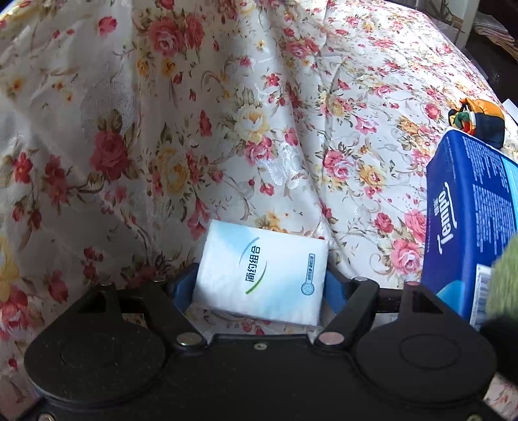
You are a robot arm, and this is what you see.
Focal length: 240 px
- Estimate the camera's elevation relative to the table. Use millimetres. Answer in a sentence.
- The camera is at 153 millimeters.
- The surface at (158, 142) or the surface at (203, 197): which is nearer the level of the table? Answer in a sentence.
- It's the surface at (203, 197).
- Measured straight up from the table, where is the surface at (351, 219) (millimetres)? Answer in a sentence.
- It's 0 millimeters up.
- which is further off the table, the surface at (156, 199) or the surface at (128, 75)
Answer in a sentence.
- It's the surface at (128, 75).
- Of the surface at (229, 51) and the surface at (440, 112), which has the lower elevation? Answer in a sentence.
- The surface at (440, 112) is lower.
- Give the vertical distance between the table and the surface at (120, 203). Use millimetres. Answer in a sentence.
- It's 69 millimeters up.
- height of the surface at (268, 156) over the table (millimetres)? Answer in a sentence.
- It's 22 millimeters up.
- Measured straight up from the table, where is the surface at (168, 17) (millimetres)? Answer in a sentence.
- Its height is 116 millimeters.
